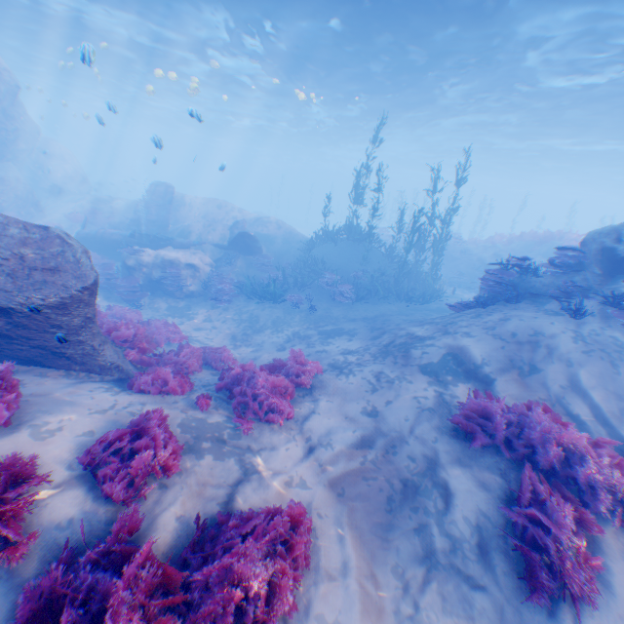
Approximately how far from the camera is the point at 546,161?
37.9m

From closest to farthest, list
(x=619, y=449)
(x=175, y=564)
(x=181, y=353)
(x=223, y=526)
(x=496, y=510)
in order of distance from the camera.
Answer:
(x=175, y=564) < (x=223, y=526) < (x=496, y=510) < (x=619, y=449) < (x=181, y=353)

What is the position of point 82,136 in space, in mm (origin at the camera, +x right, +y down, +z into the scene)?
(-36590, -28044, 49719)

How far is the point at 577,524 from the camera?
4227 millimetres

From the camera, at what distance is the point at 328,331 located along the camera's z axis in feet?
40.8

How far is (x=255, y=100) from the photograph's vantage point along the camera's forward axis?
30.9 metres

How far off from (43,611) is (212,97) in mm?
39238

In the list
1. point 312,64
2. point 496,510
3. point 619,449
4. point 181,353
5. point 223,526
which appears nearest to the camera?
point 223,526

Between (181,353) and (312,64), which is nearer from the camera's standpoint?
(181,353)

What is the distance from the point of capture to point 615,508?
4.48m

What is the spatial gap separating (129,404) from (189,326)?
28.7ft

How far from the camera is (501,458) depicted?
5.11 m

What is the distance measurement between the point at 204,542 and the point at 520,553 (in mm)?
3973

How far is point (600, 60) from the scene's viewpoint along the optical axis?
618 inches

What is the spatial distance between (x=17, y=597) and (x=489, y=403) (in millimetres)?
6320

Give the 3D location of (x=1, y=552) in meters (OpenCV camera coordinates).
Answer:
(-2.74, 2.12, 2.75)

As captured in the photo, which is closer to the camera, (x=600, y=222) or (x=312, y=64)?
(x=312, y=64)

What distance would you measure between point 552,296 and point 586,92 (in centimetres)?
1961

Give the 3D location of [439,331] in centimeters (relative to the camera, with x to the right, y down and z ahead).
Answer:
(378, 56, 926)

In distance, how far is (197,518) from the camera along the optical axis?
380 cm

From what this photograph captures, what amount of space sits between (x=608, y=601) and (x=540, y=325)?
18.1ft

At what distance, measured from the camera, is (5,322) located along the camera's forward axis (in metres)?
5.66
